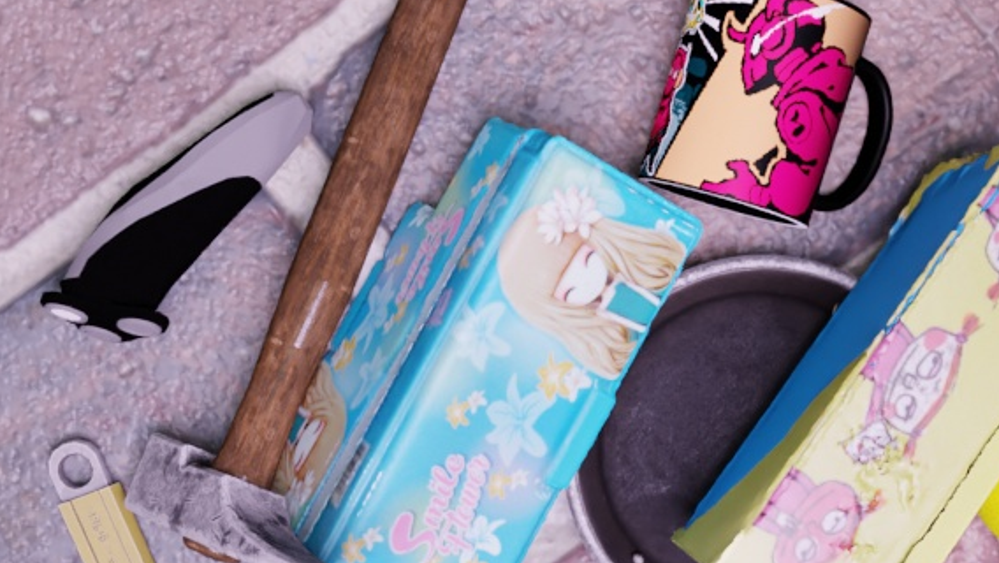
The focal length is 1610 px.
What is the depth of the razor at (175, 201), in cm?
77.7
